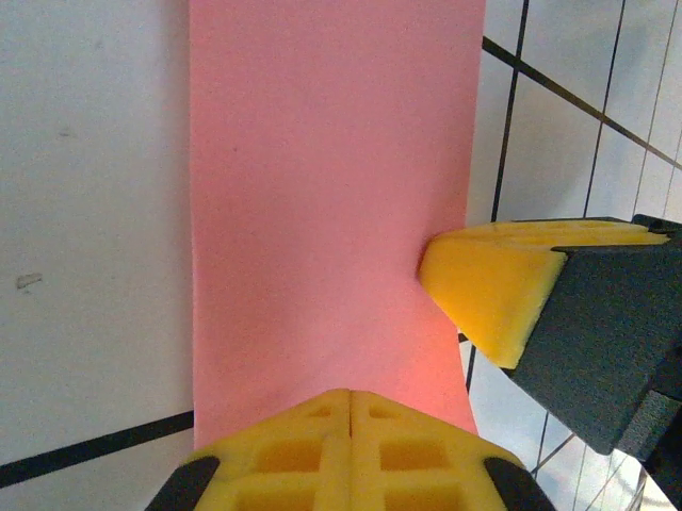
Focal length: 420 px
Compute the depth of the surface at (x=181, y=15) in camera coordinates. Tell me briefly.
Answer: Roughly 71mm from the viewpoint.
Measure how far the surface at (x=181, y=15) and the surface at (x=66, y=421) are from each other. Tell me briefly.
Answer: Close to 71mm.
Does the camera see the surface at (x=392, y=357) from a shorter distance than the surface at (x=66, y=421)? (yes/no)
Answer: No
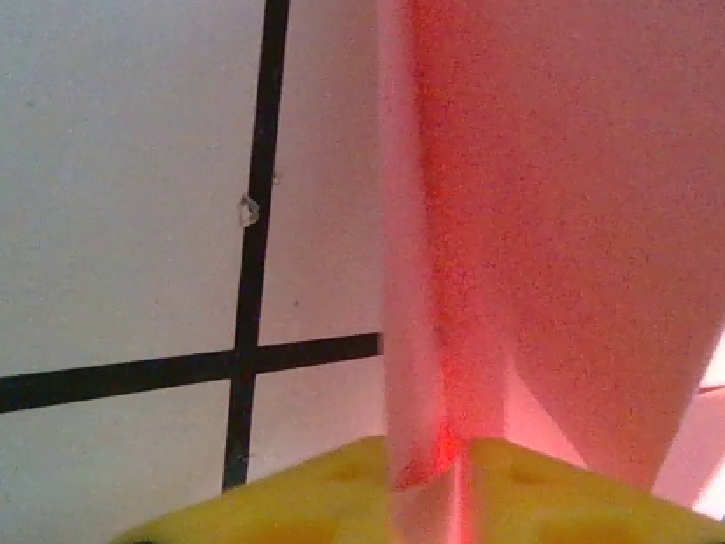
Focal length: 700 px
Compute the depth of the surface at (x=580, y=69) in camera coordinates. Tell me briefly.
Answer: Roughly 90mm from the viewpoint.
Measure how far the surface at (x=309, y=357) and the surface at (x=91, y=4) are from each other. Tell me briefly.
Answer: Close to 56mm.
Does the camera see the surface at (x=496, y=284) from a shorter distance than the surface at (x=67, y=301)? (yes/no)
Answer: No
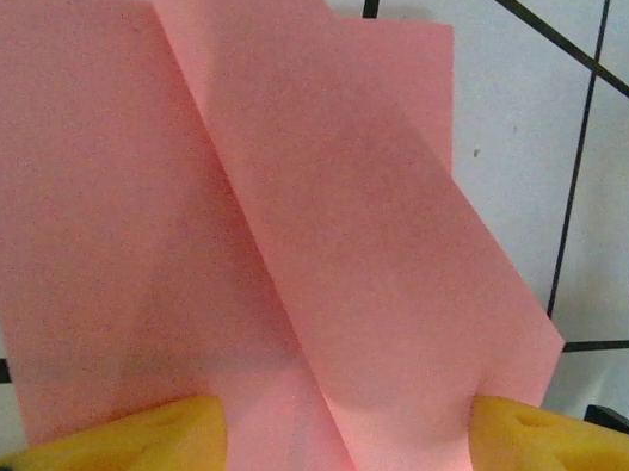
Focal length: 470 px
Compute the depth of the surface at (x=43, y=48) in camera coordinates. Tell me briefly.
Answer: Roughly 72mm from the viewpoint.
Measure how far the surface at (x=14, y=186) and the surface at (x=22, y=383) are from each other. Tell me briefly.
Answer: Close to 31mm.
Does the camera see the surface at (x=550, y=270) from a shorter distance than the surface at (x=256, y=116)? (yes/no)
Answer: No
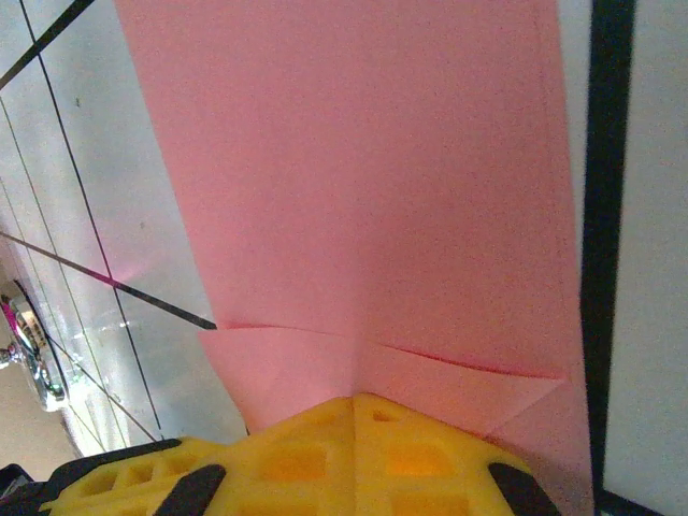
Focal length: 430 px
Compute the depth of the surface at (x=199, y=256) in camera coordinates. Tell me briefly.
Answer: Roughly 125mm from the viewpoint.
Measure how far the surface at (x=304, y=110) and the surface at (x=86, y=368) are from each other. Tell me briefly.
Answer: Close to 329mm.
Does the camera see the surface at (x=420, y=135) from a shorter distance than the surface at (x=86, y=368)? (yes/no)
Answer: Yes
